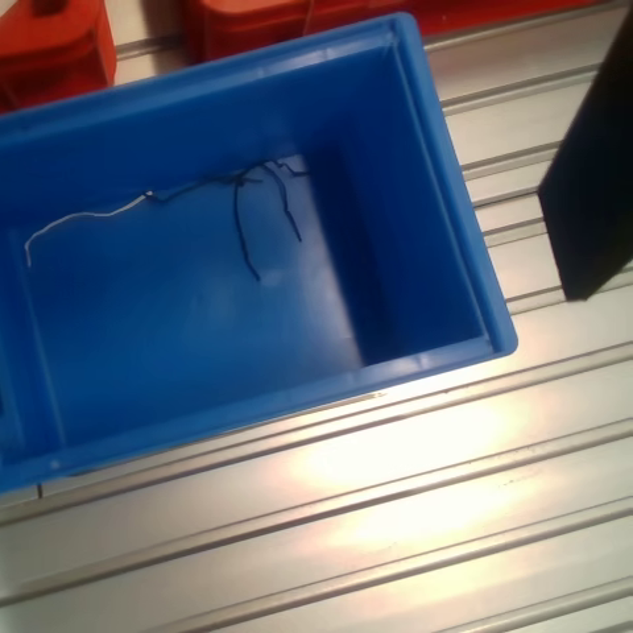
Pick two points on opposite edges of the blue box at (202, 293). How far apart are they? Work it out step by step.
Physical span ≈ 14.9 cm
Endpoints: (144, 80), (239, 426)
Apparent span = √((239 − 144)² + (426 − 80)²) = 359 px
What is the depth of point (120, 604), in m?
0.422
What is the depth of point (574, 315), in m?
0.446
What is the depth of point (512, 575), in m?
0.426
